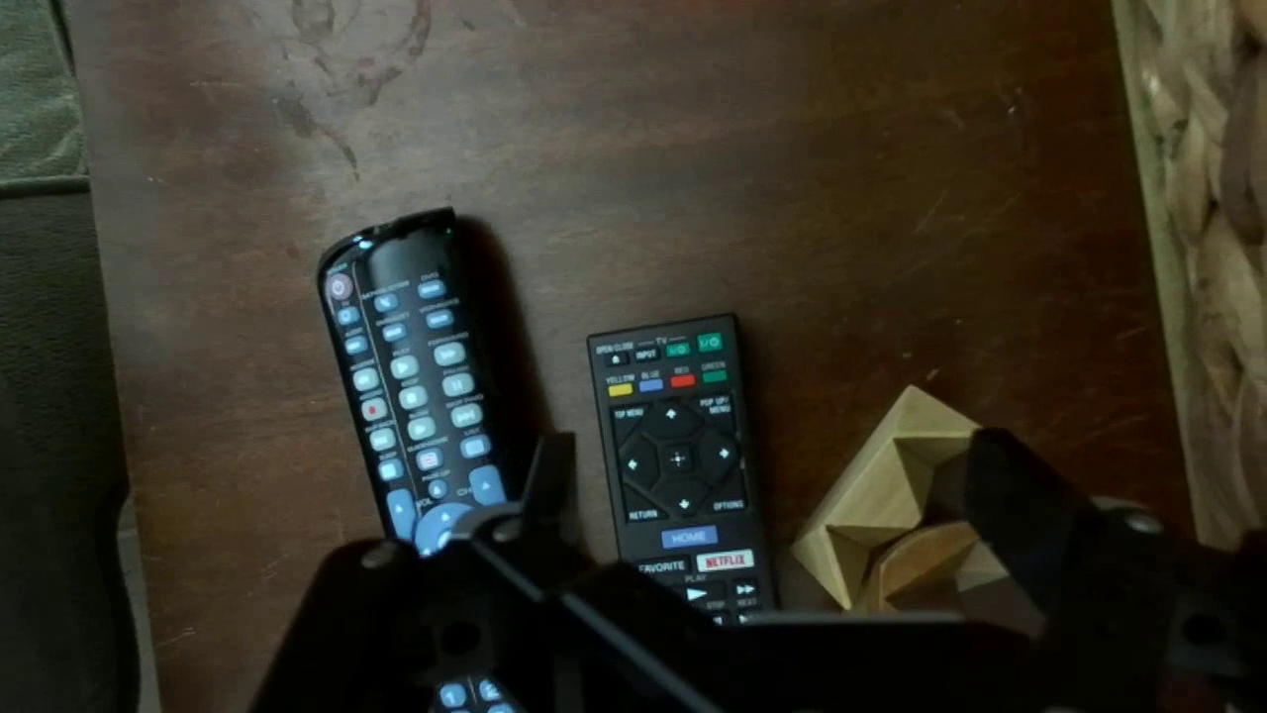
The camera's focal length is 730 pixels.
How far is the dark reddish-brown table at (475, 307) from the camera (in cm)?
24.1
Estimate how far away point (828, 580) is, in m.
0.209
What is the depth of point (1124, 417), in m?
0.210
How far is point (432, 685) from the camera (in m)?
0.113
